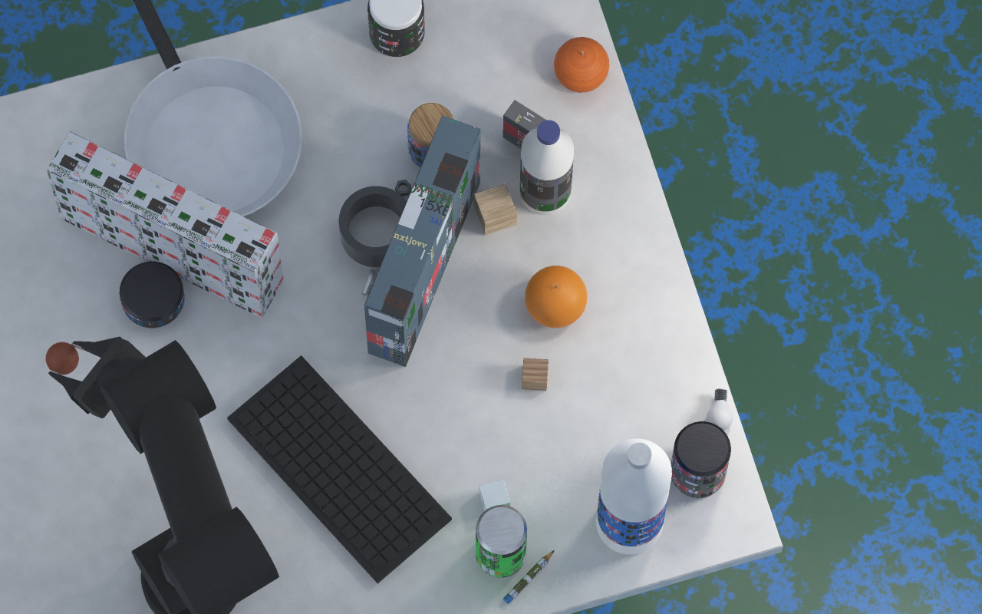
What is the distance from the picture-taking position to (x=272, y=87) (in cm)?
519.8

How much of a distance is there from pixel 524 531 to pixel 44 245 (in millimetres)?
784

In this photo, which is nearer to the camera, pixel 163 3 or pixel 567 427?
pixel 567 427

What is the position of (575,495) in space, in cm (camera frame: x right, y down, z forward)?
(11.2, 24.8, 505.0)

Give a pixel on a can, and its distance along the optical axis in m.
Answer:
(152,294), 5.101 m

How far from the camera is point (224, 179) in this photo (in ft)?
17.020

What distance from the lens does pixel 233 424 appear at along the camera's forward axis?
5.066 m

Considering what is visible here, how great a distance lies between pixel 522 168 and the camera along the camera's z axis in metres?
5.077

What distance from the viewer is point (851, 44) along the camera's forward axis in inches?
235.11

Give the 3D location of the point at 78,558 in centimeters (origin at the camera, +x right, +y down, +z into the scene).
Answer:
(-54.0, 32.9, 501.9)

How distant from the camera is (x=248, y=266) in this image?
4954 mm

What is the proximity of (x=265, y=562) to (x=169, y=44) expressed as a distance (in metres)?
0.963

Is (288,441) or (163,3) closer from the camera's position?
(288,441)

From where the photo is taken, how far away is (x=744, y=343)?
5812 millimetres

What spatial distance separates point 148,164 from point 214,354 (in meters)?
0.286

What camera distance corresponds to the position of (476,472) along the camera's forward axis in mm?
5060

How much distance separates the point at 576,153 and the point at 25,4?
1.178m

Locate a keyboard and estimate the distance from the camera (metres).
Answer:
(339, 469), 5.042 metres

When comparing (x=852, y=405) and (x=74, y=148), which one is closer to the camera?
(x=74, y=148)
